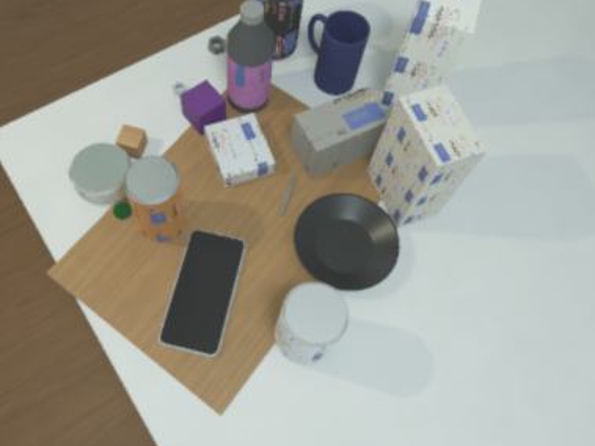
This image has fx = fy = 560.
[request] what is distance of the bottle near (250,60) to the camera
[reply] The photo places the bottle near (250,60) at a depth of 73.7 centimeters.
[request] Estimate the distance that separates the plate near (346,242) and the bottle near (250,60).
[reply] The vector from the plate near (346,242) to the bottle near (250,60) has a length of 27.5 centimeters.
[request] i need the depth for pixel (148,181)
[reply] Pixel (148,181) sits 64.7 centimeters from the camera.
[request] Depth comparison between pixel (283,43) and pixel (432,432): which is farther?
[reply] As for pixel (283,43) and pixel (432,432), the farther away is pixel (283,43).
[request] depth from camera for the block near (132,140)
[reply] The photo places the block near (132,140) at a depth of 77.2 centimeters.
